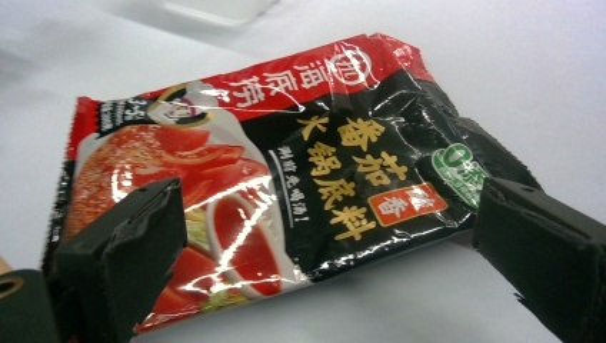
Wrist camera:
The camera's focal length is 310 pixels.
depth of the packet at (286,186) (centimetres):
15
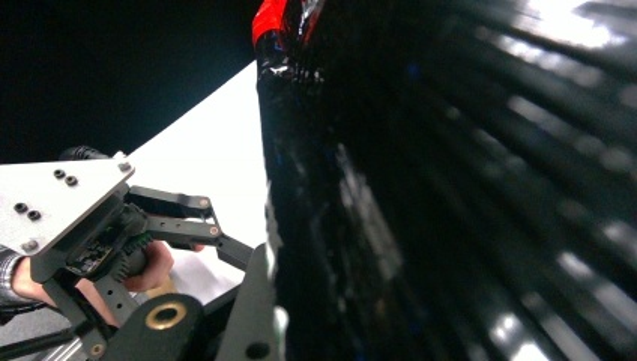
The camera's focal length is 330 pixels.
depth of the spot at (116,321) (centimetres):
19
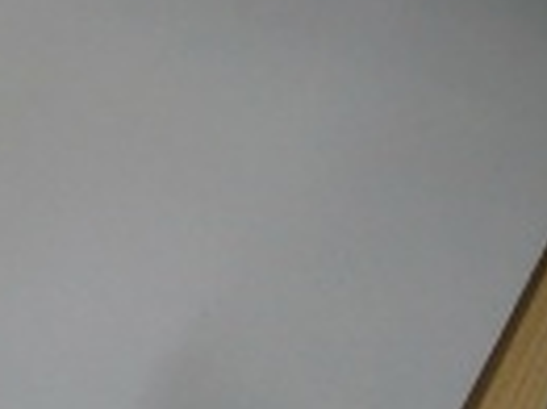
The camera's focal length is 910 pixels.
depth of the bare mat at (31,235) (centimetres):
18
